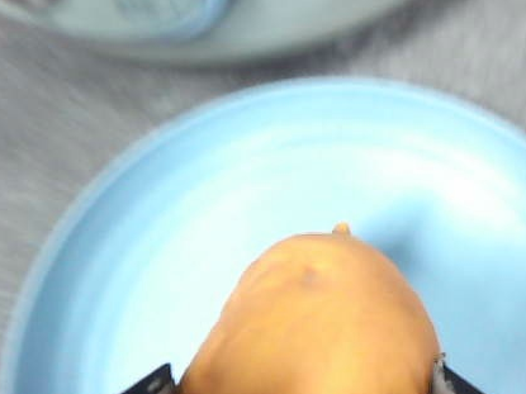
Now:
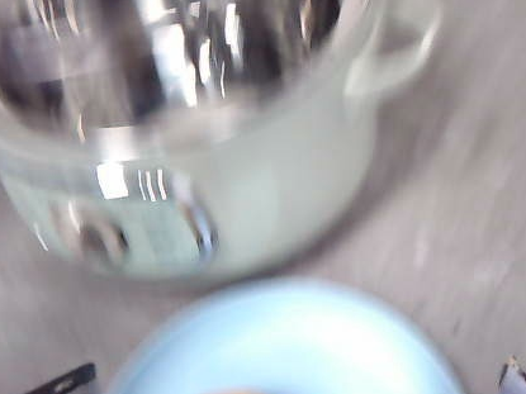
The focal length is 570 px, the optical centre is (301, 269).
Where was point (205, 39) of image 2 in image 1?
out of view
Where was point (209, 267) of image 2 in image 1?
[219, 27]
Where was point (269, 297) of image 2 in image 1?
[324, 93]
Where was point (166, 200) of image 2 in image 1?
out of view
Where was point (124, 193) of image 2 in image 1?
out of view
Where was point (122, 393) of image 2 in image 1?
[70, 243]
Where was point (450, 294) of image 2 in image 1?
out of view
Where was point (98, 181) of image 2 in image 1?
out of view
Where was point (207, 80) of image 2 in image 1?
out of view
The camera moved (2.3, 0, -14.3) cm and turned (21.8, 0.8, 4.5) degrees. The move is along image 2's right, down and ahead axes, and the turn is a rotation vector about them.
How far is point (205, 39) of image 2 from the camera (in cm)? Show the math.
In image 1: out of view, so can't triangulate
Depth by eye ≈ 40.7 cm
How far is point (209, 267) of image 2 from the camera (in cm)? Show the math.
In image 1: (219, 27)
Lens distortion: small
Corrected for the turn = (219, 27) rotated by (-21.8, -0.8, -4.5) degrees = (208, 263)
Shift in y = 263 - 267 = -4 px, too small to triangulate
Depth by eye ≈ 33.5 cm
